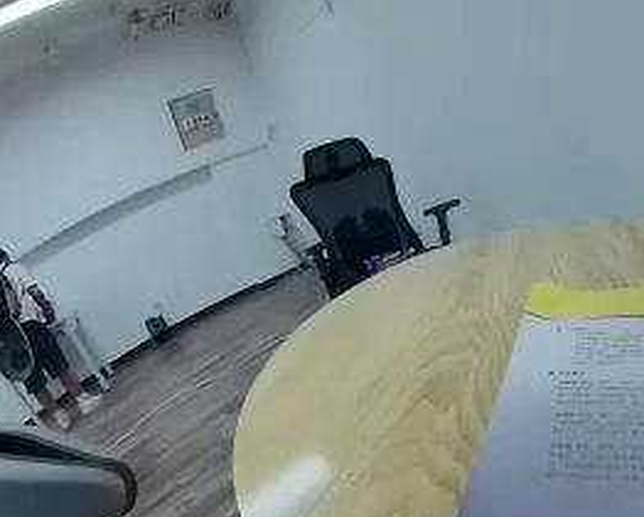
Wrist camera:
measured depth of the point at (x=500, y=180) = 1.93 m.
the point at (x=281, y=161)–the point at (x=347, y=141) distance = 2.61 m.
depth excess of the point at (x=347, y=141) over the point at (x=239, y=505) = 1.85 m.
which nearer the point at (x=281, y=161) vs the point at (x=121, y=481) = The point at (x=121, y=481).
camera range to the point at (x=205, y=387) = 2.38 m.
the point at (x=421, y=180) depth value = 2.53 m.
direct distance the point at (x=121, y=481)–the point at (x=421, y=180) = 2.57 m.
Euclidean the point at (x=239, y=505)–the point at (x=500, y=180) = 2.09 m.
